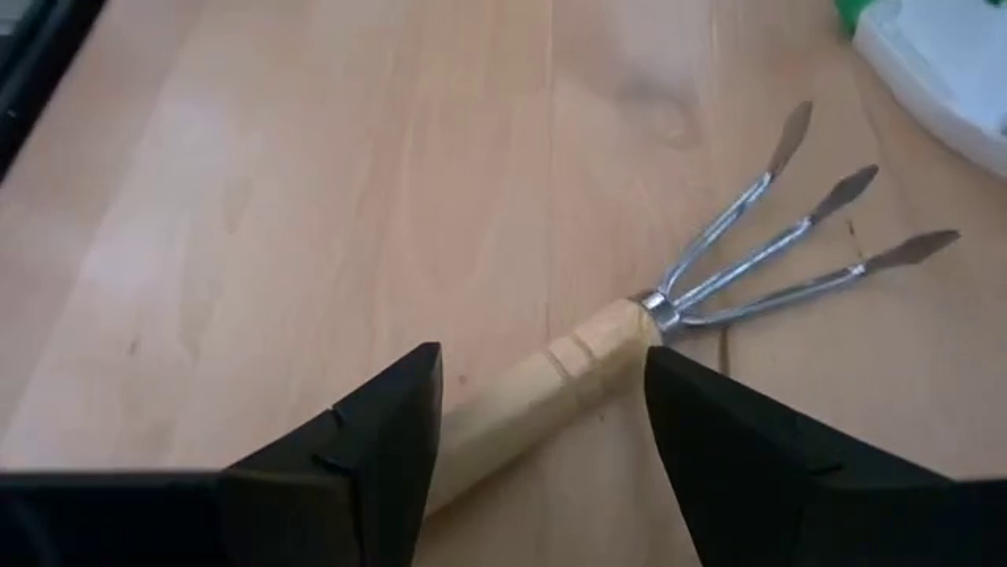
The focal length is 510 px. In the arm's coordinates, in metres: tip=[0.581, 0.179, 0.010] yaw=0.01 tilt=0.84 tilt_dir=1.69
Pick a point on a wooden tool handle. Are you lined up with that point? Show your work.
Wooden tool handle: pixel (564, 378)
Where the gripper would land, going straight down: (550, 372)
Gap right in the image ≈ 0.003 m
Gap up in the image ≈ -0.001 m
Image right, in the arm's axes = (cos(yaw), sin(yaw)) = (cos(0.01), sin(0.01)) = (1.000, 0.010)
Image up, in the arm's axes = (-sin(yaw), cos(yaw)) = (-0.010, 1.000)
Move = gap right × image right + gap up × image up = 0.003 × (1.000, 0.010) + (-0.001) × (-0.010, 1.000) = (0.003, -0.001) m
New position = tip + move = (0.581, 0.179) + (0.003, -0.001) = (0.584, 0.178) m
Length of the move = √(0.003² + (-0.001)²) = 0.003 m
Lined up (within 0.02 m)? 0.003 < 0.02, so yes
